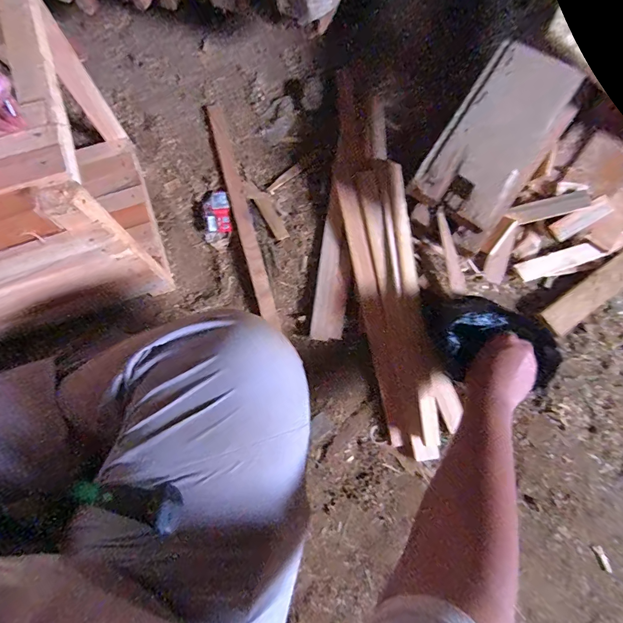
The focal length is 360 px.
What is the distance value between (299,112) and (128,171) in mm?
355

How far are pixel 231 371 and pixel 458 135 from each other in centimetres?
48.4

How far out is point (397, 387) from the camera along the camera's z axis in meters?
0.591

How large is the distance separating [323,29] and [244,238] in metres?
0.393

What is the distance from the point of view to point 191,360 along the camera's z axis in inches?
14.56

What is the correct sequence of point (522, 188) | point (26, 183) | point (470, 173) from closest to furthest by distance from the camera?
point (26, 183) < point (470, 173) < point (522, 188)

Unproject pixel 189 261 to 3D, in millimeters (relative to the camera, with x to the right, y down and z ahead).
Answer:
(-229, -94, 668)

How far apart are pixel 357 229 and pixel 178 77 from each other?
50.6cm

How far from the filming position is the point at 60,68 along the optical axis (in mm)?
512

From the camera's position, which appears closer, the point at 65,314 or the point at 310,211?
the point at 65,314

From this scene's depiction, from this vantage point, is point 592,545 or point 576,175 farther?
point 576,175

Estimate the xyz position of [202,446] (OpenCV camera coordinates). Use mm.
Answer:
(-105, 130, 342)

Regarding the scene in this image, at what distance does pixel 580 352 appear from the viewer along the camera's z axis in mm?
626

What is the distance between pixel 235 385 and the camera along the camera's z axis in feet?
1.137

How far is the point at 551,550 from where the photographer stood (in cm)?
54.3

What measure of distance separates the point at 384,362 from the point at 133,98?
73.3 centimetres

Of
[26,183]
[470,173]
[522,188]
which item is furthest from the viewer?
[522,188]

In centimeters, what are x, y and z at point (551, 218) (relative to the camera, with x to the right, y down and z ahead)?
(44.2, -17.2, 65.4)

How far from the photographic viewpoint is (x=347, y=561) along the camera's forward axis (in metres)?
0.535

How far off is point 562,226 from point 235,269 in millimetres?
607

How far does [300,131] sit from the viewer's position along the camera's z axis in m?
0.720

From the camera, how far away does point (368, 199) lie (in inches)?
26.79

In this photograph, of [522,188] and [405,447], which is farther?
[522,188]
